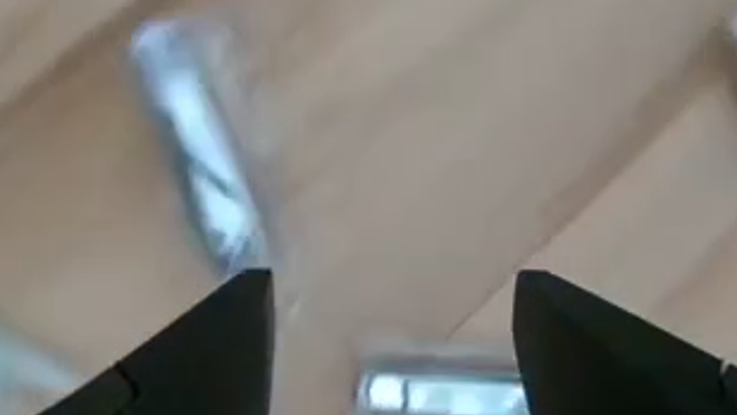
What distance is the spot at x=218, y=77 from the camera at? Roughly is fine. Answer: Around 212mm.
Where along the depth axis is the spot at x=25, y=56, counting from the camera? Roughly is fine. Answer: Around 194mm.
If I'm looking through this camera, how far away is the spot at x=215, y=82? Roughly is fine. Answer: Around 212mm.
